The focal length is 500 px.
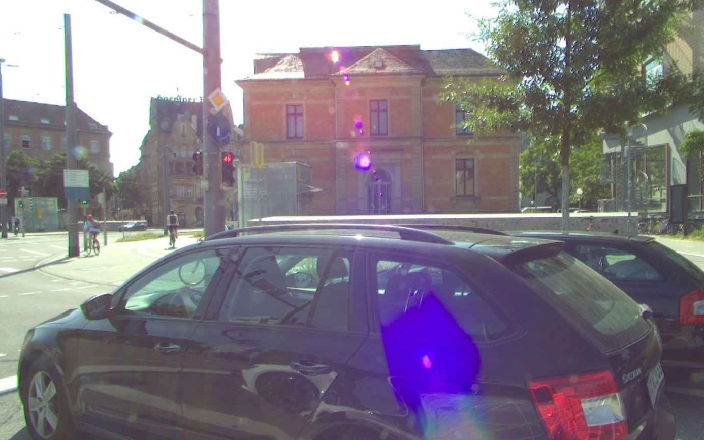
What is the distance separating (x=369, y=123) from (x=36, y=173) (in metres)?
63.1

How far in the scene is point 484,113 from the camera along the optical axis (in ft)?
27.6

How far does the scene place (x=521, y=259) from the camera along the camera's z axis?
82.7 inches

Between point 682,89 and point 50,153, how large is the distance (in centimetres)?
9328

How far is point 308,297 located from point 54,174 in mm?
81909

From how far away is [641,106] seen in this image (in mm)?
6287

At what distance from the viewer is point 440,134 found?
35674 millimetres

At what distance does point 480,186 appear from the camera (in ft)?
116

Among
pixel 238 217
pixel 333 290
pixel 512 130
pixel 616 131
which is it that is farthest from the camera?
pixel 238 217

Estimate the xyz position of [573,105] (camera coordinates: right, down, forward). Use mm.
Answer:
(3358, -1665, 7365)

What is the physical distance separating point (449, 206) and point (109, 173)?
6149cm

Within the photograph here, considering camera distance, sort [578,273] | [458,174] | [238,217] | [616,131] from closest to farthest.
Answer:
[578,273] < [616,131] < [238,217] < [458,174]

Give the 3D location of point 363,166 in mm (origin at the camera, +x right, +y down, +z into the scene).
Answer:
(841, -3639, 35446)

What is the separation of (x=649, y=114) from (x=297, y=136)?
3128cm

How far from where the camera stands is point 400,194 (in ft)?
115

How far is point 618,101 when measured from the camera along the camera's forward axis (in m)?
6.42

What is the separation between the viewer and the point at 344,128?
35.7 m

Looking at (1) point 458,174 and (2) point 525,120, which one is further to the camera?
(1) point 458,174

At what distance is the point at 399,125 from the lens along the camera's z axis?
35.3 meters

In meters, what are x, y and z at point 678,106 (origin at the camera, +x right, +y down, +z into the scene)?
(4.25, -1.42, 6.21)

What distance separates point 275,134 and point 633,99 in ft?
107

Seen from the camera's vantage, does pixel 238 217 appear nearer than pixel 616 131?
No

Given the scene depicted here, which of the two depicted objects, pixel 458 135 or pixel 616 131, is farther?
pixel 458 135
